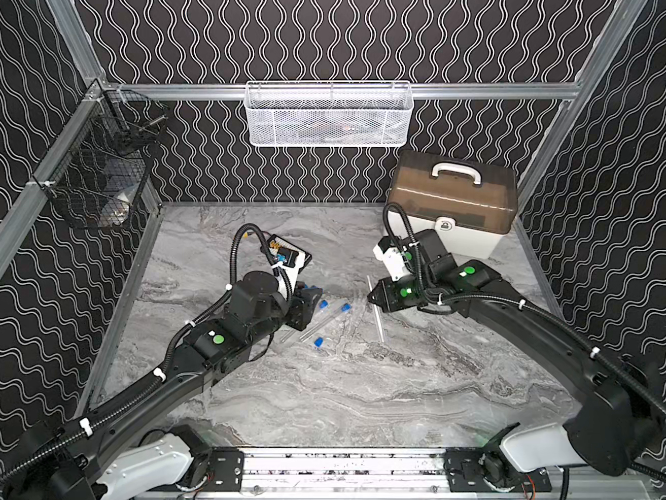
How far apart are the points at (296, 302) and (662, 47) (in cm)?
86.2
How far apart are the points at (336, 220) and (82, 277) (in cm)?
70.4
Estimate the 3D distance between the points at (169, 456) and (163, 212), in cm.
81.8
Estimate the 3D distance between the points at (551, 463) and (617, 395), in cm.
22.1
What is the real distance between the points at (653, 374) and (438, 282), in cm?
26.8
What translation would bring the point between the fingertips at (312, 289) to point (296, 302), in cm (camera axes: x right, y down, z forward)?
-2.8, 1.0, -10.4
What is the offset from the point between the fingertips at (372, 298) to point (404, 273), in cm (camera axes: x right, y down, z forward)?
4.9, -6.2, -8.7
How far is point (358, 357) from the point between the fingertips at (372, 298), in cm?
18.1
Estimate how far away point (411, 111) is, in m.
0.875
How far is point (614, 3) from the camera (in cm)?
81.7
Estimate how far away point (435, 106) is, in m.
1.015
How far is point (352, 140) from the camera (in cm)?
92.4
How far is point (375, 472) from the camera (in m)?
0.774
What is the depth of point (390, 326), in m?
0.968
